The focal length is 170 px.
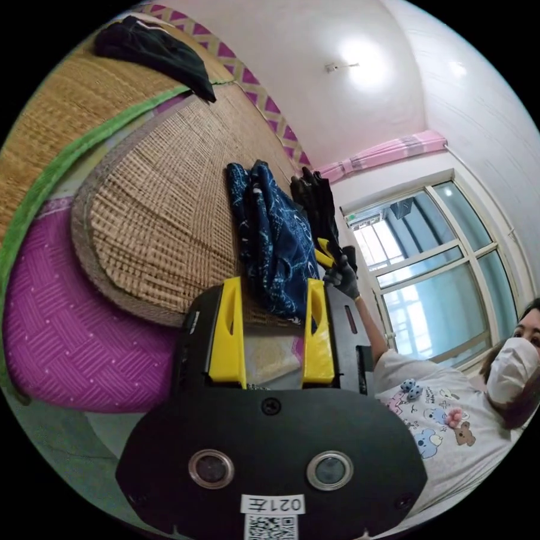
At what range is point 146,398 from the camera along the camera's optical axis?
0.283 ft

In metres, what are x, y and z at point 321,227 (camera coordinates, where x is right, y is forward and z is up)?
(0.253, 0.805, 0.212)

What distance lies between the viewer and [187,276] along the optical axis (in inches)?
6.14

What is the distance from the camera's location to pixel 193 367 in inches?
2.45

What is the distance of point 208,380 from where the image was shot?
0.198ft

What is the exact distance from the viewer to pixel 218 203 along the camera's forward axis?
247 mm

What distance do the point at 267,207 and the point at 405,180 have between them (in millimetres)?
2328

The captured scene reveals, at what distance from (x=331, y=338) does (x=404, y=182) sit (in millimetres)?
2459

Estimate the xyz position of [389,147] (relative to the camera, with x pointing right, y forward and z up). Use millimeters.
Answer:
(1554, 1535, 1646)

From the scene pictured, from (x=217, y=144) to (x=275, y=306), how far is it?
0.359 metres

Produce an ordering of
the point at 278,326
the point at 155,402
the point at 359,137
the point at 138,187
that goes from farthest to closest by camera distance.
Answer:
the point at 359,137 → the point at 278,326 → the point at 138,187 → the point at 155,402

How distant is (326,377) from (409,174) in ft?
8.535

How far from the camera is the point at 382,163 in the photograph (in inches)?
66.46

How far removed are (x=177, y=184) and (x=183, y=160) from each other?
5.6 cm

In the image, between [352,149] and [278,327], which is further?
[352,149]

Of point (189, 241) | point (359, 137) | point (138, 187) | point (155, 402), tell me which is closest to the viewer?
point (155, 402)

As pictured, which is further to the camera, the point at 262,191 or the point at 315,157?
the point at 315,157

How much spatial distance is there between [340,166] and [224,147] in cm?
210.4

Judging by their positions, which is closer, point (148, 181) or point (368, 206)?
point (148, 181)

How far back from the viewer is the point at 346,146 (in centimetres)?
173.0

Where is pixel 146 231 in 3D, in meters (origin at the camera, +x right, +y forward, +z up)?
(-0.110, 0.126, 0.035)

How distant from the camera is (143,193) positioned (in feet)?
0.422

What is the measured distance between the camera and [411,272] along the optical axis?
4.602ft
